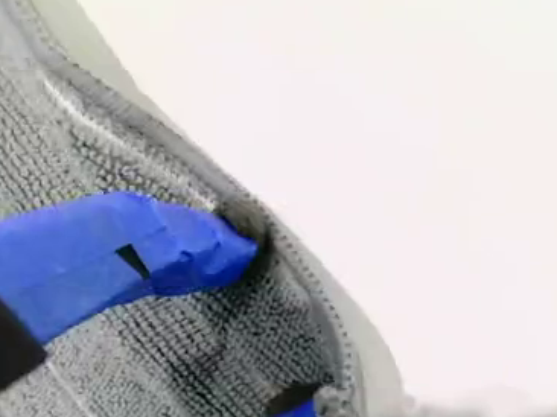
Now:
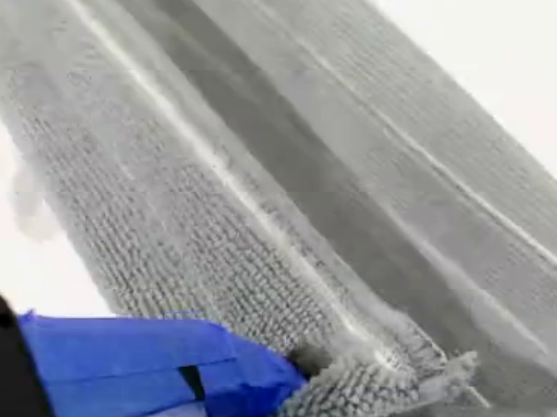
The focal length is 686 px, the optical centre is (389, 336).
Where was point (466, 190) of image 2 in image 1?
out of view
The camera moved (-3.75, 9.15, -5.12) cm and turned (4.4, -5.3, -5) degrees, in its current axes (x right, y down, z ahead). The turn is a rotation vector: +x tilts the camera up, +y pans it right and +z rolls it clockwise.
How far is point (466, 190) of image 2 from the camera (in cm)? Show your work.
Same point in image 1: out of view, so can't triangulate
Depth by eye ≈ 20.1 cm
